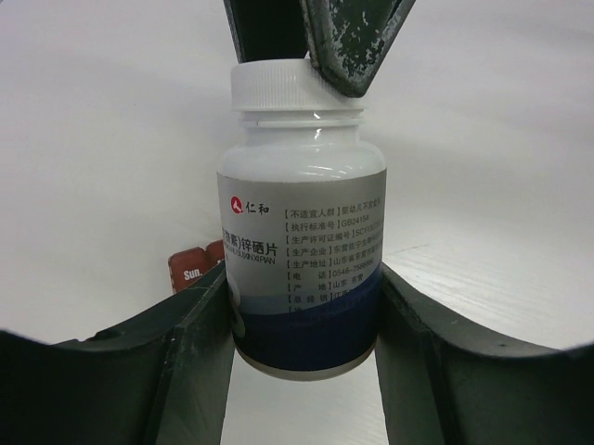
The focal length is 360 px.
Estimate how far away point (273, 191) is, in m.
0.090
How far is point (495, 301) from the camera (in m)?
0.272
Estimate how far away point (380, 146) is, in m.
0.330
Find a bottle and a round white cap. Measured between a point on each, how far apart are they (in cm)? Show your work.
Bottle: pixel (302, 184), depth ≈ 8.9 cm
Round white cap: pixel (285, 83), depth ≈ 8.9 cm
Gap across the image ≈ 2.5 cm
Depth gap = 8.9 - 8.9 = 0.0 cm
Straight-line distance = √(gap across the image² + depth gap²) = √(2.5² + 0.0²) = 2.5 cm
